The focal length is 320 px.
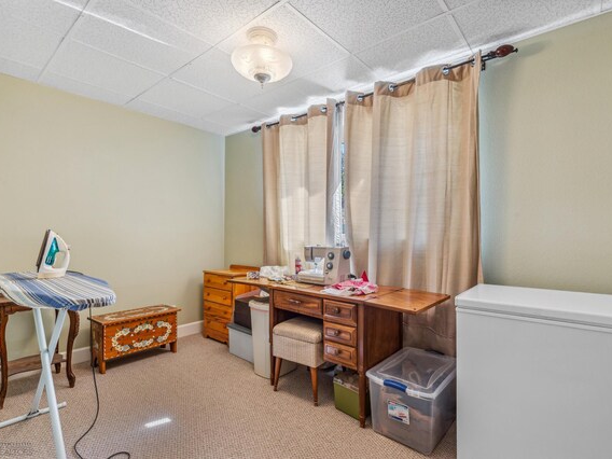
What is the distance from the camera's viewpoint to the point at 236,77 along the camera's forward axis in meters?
2.57

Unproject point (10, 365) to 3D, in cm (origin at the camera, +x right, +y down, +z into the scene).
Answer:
(-214, 99, 235)

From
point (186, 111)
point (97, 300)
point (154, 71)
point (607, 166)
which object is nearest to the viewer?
point (97, 300)

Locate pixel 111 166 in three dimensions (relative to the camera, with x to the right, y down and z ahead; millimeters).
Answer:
(-1949, -634, 3225)

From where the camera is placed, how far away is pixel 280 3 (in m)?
1.73

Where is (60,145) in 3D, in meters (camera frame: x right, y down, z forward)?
(-2.22, -0.76, 2.92)

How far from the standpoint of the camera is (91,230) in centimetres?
309

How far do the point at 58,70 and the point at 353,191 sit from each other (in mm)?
2536

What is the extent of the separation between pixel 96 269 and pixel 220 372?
62.3 inches

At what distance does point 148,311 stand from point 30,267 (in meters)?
1.01

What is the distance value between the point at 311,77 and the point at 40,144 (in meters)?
2.43

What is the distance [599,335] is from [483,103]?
5.15 ft

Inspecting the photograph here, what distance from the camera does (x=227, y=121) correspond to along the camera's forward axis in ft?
11.8

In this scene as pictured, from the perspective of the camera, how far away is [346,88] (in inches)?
108

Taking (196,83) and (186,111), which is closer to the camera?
(196,83)

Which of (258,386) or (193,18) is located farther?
(258,386)

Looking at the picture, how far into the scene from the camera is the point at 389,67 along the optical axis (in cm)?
238

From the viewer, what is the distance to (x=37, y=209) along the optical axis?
280 centimetres

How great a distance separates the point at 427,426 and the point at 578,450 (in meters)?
0.66

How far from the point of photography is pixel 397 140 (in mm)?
2488

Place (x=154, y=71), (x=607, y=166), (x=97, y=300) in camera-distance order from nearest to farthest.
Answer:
1. (x=97, y=300)
2. (x=607, y=166)
3. (x=154, y=71)

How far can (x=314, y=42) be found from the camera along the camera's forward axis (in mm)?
2067
